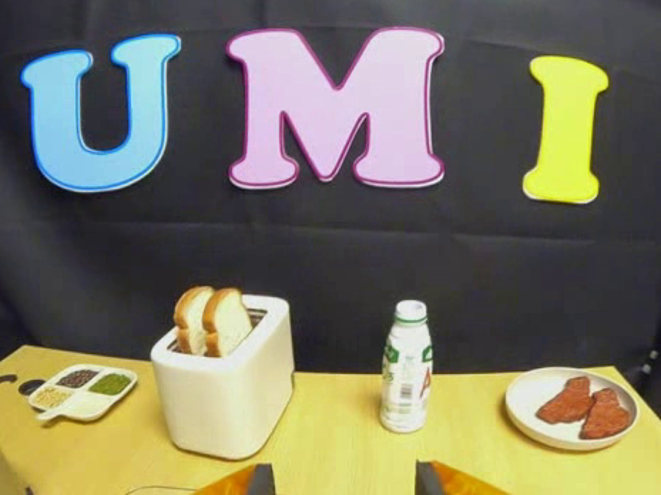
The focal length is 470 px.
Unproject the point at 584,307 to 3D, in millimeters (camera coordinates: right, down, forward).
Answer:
(527, 137, 840)

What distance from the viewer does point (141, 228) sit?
0.791 meters

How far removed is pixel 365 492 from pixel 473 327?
479mm

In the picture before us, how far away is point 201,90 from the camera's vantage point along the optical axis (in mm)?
737

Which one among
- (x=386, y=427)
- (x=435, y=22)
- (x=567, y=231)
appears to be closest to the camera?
(x=386, y=427)

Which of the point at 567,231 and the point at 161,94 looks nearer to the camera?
the point at 161,94

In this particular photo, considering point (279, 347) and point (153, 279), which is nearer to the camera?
point (279, 347)

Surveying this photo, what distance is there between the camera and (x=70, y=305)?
2.612 feet

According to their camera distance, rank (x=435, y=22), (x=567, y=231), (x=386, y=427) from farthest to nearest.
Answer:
(x=567, y=231) → (x=435, y=22) → (x=386, y=427)

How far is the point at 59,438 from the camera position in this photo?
50.8 centimetres

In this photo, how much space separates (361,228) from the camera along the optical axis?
80.2 cm

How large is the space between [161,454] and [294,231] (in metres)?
0.471

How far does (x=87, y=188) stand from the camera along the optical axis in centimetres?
75.8

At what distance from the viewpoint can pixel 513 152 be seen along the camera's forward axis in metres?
0.773

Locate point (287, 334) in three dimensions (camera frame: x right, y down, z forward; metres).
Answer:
(-0.063, 0.143, 0.649)

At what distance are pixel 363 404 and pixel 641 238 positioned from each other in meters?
0.692

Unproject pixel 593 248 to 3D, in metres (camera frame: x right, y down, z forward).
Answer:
(0.525, -0.004, 0.812)

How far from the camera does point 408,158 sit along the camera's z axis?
0.775 m

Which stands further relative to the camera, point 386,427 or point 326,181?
point 326,181

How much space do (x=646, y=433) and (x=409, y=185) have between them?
0.599m

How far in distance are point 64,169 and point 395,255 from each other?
64.2 centimetres

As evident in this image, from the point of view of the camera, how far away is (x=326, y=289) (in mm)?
826

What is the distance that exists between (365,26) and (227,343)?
631 mm
